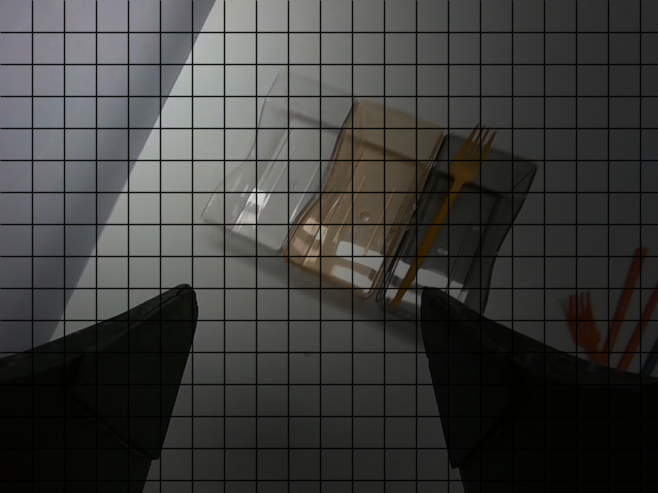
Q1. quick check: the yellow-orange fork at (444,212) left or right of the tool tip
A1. right

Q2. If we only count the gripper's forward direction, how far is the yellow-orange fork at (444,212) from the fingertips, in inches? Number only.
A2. 6.4

